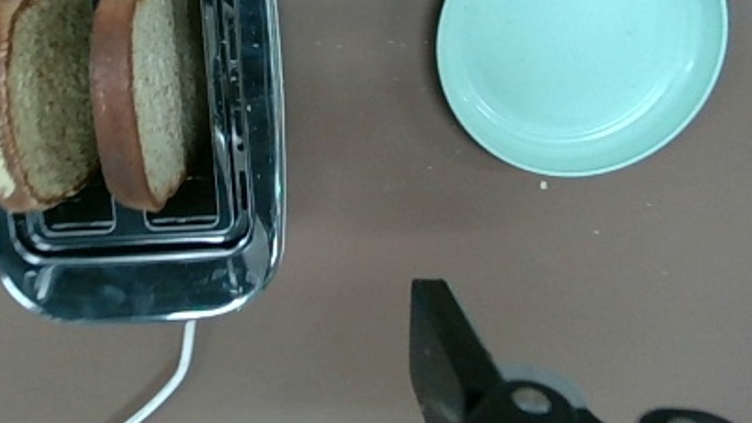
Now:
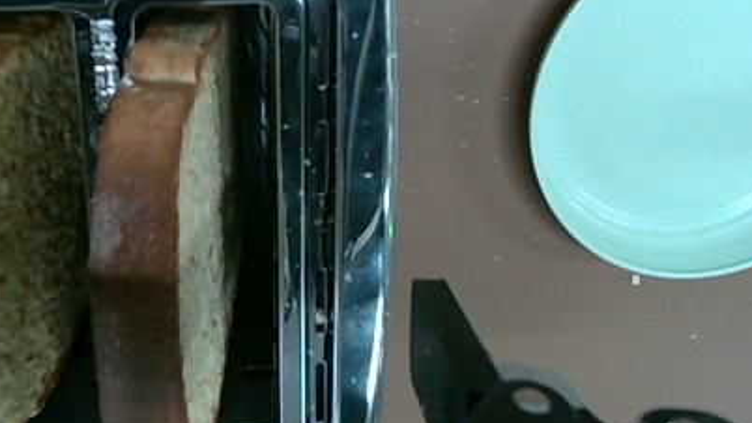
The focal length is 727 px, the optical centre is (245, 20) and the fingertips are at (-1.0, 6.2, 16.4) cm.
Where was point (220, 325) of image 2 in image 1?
[177, 138]
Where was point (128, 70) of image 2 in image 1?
out of view
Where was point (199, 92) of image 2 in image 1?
out of view
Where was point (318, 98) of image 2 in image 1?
[226, 2]
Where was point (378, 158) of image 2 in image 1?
[261, 34]
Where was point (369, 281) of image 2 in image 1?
[262, 112]
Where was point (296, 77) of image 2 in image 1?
out of view
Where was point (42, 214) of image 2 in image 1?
[74, 80]
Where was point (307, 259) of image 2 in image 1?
[227, 100]
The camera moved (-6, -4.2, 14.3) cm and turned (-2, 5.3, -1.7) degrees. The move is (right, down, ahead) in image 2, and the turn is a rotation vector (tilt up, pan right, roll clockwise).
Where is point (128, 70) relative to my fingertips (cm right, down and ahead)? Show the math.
Match in image 1: out of view, so can't triangulate
Depth by eye: about 17.4 cm
Right of the camera = (x - centre x) * depth / focal length = (128 - 245) * 17.4 / 727 = -2.8 cm
Down from the camera = (y - centre y) * depth / focal length = (70 - 20) * 17.4 / 727 = 1.2 cm
Offset = (right, down, depth) - fingertips = (-2.8, 1.2, 17.4) - (-1.0, 6.2, 16.4) = (-1.8, -5.0, 1.0) cm
Between the fingers? no
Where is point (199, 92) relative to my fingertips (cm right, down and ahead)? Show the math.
Match in image 1: out of view, so can't triangulate
Depth by eye: about 16.9 cm
Right of the camera = (x - centre x) * depth / focal length = (199 - 245) * 16.9 / 727 = -1.1 cm
Down from the camera = (y - centre y) * depth / focal length = (92 - 20) * 16.9 / 727 = 1.7 cm
Offset = (right, down, depth) - fingertips = (-1.1, 1.7, 16.9) - (-1.0, 6.2, 16.4) = (-0.1, -4.5, 0.5) cm
Between the fingers? no
